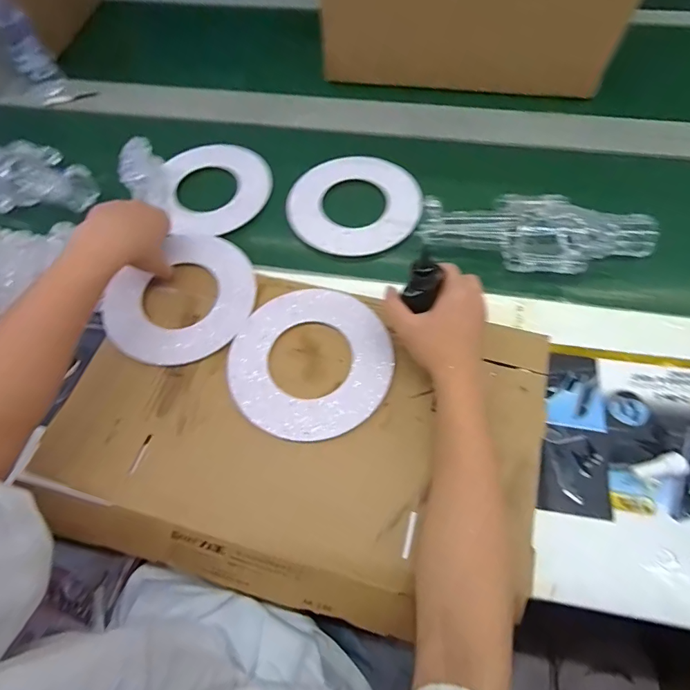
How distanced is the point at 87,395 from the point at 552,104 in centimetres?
90.6

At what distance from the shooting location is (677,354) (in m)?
0.506

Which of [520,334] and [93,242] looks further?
[520,334]

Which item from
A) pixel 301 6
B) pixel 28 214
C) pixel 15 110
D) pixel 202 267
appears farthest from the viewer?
pixel 301 6

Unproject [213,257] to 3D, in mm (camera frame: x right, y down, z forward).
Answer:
(-182, -122, 595)

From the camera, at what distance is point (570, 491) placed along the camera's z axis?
44.5 cm

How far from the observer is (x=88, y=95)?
0.809 m

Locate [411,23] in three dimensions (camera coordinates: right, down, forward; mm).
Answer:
(114, -557, 741)

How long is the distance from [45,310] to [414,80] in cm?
74.8

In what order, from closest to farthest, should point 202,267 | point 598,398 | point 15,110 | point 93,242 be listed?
point 93,242, point 598,398, point 202,267, point 15,110

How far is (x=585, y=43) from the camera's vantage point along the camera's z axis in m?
0.719

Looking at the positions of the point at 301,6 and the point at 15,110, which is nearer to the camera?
the point at 15,110

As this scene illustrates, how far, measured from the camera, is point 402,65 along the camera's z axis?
792 millimetres

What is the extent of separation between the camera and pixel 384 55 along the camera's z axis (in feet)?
2.540

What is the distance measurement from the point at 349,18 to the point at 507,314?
0.573 m

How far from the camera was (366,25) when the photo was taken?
732 millimetres

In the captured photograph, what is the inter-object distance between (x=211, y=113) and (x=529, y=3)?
590mm

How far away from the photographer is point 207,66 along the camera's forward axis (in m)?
1.079

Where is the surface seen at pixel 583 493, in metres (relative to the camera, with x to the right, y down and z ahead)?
(0.247, 0.153, 0.443)

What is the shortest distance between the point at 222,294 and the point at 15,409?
25.2 centimetres

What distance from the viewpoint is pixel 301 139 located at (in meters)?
0.781

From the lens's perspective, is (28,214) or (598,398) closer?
(598,398)

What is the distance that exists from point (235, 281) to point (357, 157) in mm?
303
